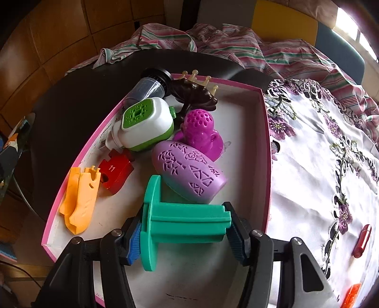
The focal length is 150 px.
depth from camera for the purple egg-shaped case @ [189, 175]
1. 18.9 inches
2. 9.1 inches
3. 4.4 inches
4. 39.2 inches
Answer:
3.
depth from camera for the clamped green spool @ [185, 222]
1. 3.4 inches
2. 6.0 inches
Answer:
1.
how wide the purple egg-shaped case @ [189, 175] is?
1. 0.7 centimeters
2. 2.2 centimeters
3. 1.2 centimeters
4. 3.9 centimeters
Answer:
4.
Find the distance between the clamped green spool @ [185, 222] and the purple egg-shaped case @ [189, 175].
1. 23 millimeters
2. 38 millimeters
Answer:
2.
